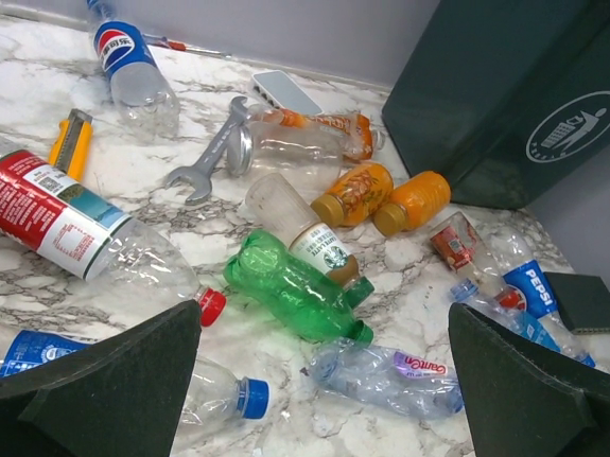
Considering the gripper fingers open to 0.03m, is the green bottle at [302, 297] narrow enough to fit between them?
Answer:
No
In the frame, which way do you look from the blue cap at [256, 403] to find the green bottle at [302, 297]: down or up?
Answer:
Up
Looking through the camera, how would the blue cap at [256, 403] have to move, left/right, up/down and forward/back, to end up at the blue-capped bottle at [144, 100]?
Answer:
Left by 0.152m, up by 0.285m, forward by 0.137m
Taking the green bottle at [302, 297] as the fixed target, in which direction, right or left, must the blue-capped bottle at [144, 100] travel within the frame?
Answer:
Right
